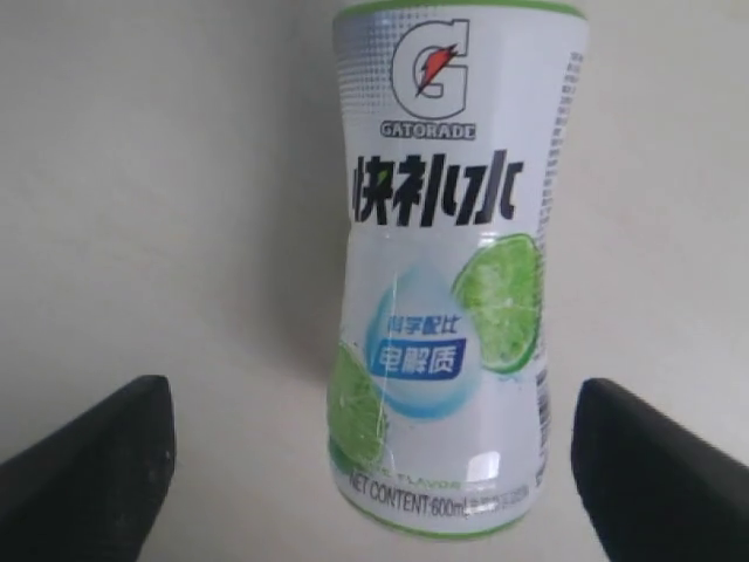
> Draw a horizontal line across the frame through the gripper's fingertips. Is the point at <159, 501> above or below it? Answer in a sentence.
In the frame, the point at <159, 501> is below the gripper's fingertips.
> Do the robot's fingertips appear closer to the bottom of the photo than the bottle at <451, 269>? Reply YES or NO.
YES.
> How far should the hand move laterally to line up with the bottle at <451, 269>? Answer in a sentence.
The sideways correction needed to align the end effector with the bottle at <451, 269> is 2.1 cm right.
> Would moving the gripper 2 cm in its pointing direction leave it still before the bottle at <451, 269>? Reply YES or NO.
YES
